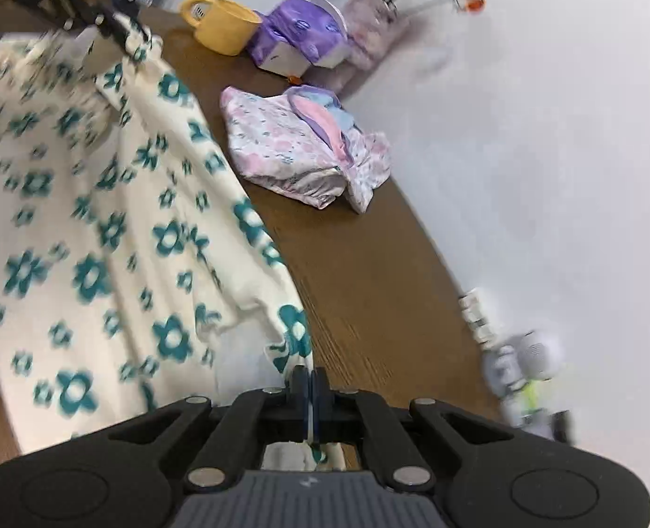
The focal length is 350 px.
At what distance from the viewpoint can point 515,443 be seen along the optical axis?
6.1 centimetres

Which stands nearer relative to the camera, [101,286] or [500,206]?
[101,286]

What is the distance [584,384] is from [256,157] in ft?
2.056

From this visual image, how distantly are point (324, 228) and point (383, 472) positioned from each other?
365mm

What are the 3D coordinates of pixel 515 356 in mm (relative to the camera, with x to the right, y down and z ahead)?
(320, 149, 512)

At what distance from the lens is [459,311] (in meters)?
0.559

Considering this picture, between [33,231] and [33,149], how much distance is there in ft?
0.260

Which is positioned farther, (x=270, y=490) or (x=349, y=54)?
(x=349, y=54)

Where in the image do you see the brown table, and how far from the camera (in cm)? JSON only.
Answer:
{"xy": [358, 263], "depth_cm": 42.2}

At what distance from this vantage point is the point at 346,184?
41.4 cm

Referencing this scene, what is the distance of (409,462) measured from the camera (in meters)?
0.059

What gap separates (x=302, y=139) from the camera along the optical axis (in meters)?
0.373

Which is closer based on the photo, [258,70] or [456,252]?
[258,70]

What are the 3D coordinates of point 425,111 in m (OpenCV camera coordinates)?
(0.195, -0.296, 0.617)

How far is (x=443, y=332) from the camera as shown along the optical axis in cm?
48.2

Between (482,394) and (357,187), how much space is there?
36.0 centimetres

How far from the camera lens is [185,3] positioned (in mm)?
442

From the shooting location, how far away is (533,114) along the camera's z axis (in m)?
0.490
